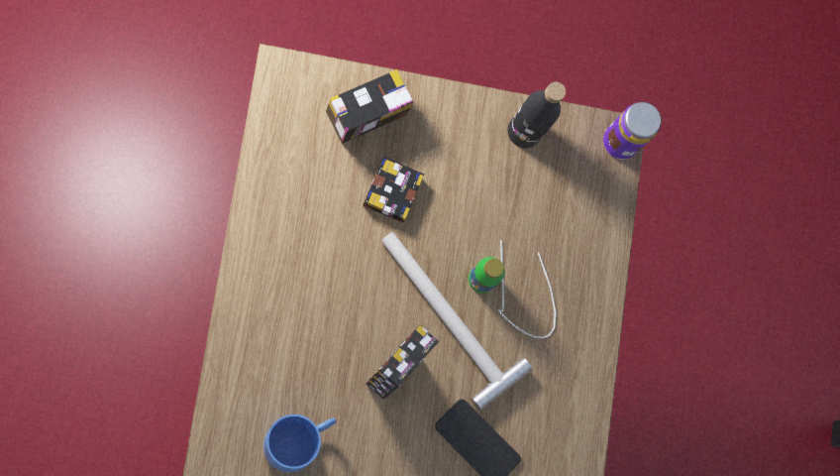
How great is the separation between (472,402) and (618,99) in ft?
4.35

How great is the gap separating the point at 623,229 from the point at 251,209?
0.63m

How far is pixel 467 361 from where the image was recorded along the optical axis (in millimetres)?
2696

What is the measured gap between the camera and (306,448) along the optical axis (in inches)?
103.18

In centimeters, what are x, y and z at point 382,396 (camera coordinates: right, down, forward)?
(-6.0, 25.5, 264.1)

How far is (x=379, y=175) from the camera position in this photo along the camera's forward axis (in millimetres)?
2710

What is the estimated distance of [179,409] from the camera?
349.7cm

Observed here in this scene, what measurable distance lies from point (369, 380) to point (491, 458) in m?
0.24

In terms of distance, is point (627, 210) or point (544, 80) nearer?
point (627, 210)

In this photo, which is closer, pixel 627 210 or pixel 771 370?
pixel 627 210

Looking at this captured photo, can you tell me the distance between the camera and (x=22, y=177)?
354.9cm

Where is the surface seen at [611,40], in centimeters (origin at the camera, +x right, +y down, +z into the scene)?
(44.9, -46.3, 383.1)

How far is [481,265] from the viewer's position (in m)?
2.65

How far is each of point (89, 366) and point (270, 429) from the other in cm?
105.6

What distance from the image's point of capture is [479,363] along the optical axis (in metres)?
2.68

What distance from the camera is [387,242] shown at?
8.837ft

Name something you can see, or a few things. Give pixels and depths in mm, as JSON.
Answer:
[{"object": "box", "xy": [368, 106], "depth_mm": 2681}]

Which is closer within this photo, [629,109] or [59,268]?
[629,109]
